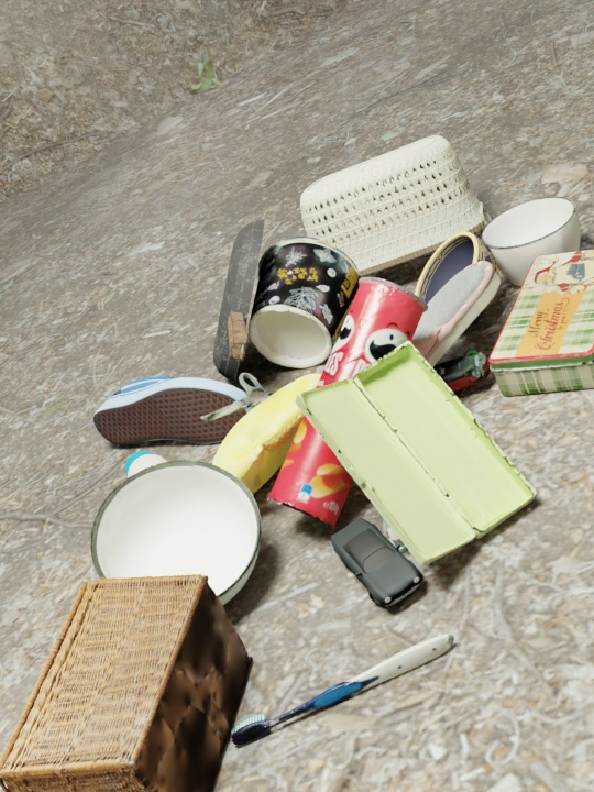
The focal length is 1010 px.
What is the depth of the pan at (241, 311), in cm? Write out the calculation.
Endpoints: (256, 220), (229, 382)
True size: about 19.2 cm
Size in pixels = sqrt((256 - 229)^2 + (382 - 220)^2) = 164 px
Depth = focal length * true size / size in pixels = 1010 * 19.2 / 164 = 118.2 cm
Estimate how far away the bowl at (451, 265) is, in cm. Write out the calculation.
Endpoints: (414, 289), (483, 242)
True size: about 9.6 cm
Size in pixels = sqrt((483 - 414)^2 + (289 - 242)^2) = 83 px
Depth = focal length * true size / size in pixels = 1010 * 9.6 / 83 = 116.8 cm
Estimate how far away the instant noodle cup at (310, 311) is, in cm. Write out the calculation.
Endpoints: (321, 242), (272, 363)
True size: about 16.0 cm
Size in pixels = sqrt((321 - 272)^2 + (363 - 242)^2) = 131 px
Depth = focal length * true size / size in pixels = 1010 * 16.0 / 131 = 123.4 cm
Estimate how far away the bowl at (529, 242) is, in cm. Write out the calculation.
Endpoints: (493, 258), (575, 207)
True size: about 11.3 cm
Size in pixels = sqrt((575 - 493)^2 + (258 - 207)^2) = 97 px
Depth = focal length * true size / size in pixels = 1010 * 11.3 / 97 = 117.7 cm
